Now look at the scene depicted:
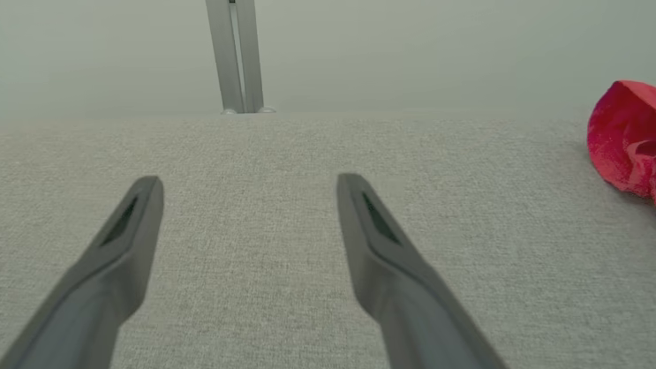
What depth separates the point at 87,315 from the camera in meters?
0.066

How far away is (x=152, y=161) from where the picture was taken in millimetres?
370

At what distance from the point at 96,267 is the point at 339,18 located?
26.92 inches

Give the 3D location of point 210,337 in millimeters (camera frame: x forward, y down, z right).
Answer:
(225, 80, -60)

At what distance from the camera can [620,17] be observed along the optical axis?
2.301ft

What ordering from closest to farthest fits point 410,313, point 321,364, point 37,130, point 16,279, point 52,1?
point 410,313, point 321,364, point 16,279, point 37,130, point 52,1

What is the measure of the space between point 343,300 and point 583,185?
19.8 cm

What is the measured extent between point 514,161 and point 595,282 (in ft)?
0.397

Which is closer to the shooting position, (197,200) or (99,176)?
(197,200)

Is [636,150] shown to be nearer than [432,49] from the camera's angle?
Yes

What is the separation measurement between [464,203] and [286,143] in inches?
6.08

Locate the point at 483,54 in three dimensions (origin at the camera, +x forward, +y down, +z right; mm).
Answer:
(730, -204, 237)

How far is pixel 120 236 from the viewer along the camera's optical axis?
0.279 feet

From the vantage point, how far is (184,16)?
687 mm

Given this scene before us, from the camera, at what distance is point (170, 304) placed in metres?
0.240

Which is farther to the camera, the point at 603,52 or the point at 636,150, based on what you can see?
the point at 603,52

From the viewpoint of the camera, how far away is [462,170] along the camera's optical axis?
1.164ft

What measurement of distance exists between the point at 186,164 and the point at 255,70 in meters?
0.424

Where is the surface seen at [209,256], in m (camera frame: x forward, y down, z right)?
(0.270, 0.046, -0.074)

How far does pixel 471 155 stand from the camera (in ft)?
1.230

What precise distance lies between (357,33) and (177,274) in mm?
558

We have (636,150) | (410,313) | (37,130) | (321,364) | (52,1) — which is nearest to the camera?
(410,313)

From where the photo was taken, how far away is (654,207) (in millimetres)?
320
